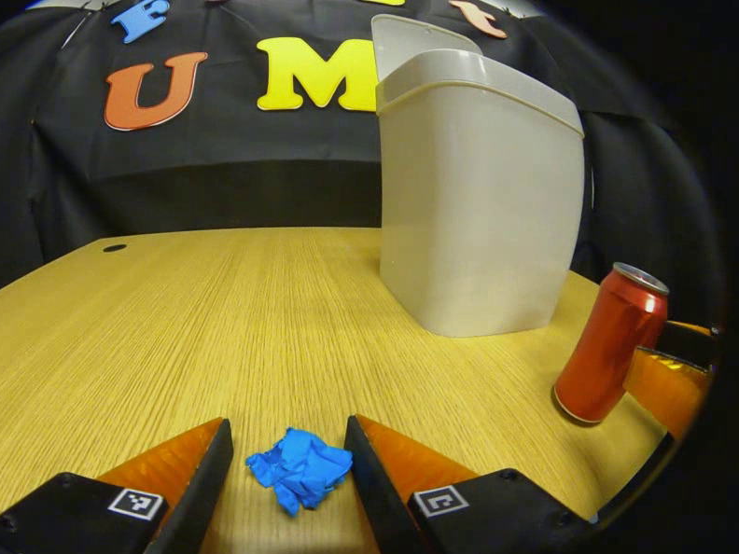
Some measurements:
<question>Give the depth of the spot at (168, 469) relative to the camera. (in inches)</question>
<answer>About 2.7 in from the camera.</answer>
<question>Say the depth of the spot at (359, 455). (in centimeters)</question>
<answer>I'd estimate 10.7 cm.</answer>
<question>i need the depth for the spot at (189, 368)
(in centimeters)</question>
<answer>It's roughly 16.1 cm from the lens.</answer>
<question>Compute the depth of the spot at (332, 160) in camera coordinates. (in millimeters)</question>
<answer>Depth: 620 mm.</answer>
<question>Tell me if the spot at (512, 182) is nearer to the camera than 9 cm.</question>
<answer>no</answer>
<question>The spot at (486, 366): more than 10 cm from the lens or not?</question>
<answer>yes</answer>
